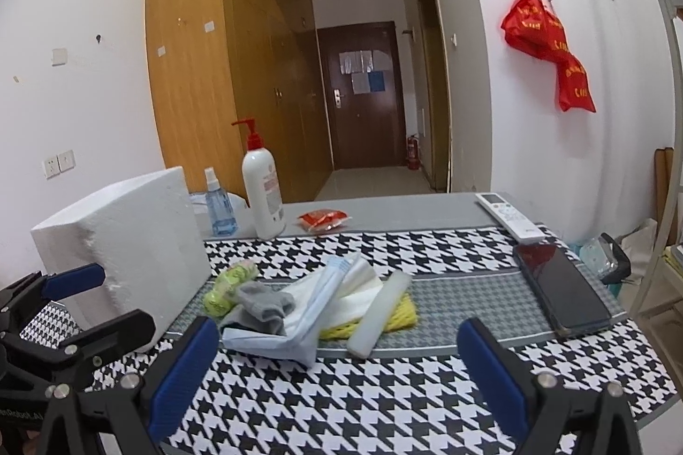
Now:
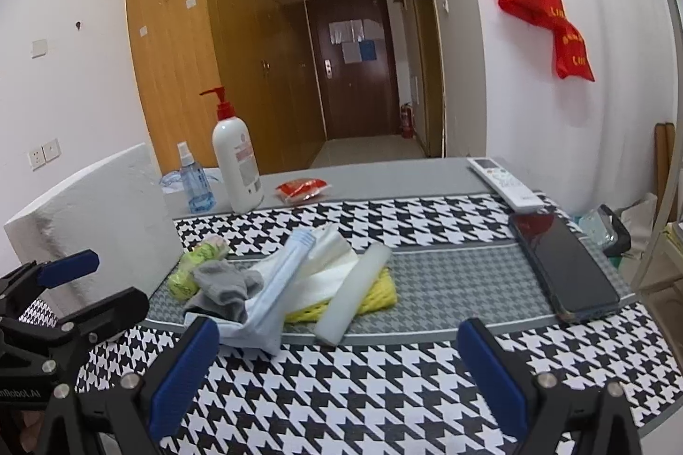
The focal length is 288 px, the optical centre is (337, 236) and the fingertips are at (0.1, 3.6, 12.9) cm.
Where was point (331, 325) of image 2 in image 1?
[361, 341]
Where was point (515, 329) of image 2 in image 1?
[519, 344]
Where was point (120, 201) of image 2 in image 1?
[158, 221]
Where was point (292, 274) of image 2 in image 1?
[332, 295]
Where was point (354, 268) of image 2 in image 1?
[380, 292]
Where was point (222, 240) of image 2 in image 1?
[252, 263]
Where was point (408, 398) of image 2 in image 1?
[430, 401]
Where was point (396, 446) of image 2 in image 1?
[422, 440]
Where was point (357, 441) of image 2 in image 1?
[389, 437]
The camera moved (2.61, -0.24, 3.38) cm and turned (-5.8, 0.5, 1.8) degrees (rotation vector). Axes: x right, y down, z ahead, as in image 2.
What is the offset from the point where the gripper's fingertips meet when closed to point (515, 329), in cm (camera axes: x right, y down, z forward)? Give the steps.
In image 1: (519, 344)
Lens distortion: too large to triangulate
Depth by eye ≈ 18.6 cm
Right of the camera ≈ 14.0 cm
Down from the camera ≈ 7.4 cm
From the fingertips = (right, down, depth) - fingertips = (14.0, 7.4, 18.6) - (0.1, 3.6, 12.9) = (13.9, 3.8, 5.7) cm
If I closed now, would that point be between the fingertips? no
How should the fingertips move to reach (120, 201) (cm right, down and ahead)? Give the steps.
In image 1: (158, 221)
Lens distortion: too large to triangulate
Depth by eye ≈ 24.2 cm
Right of the camera ≈ -23.1 cm
Down from the camera ≈ -3.7 cm
From the fingertips = (right, down, depth) - fingertips = (-23.1, -3.7, 24.2) - (0.1, 3.6, 12.9) = (-23.2, -7.3, 11.3) cm
If I closed now, would that point be between the fingertips? no
